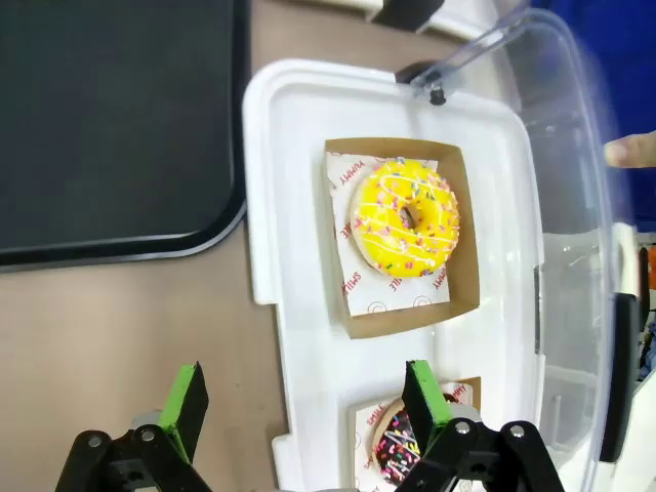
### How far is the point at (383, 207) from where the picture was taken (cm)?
26.3 cm

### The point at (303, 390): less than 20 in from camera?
yes

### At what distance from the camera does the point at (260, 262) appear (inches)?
9.4 in

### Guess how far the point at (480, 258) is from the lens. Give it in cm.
34.4 cm

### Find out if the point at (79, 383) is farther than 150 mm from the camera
yes

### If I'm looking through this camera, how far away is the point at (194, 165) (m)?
0.251 m

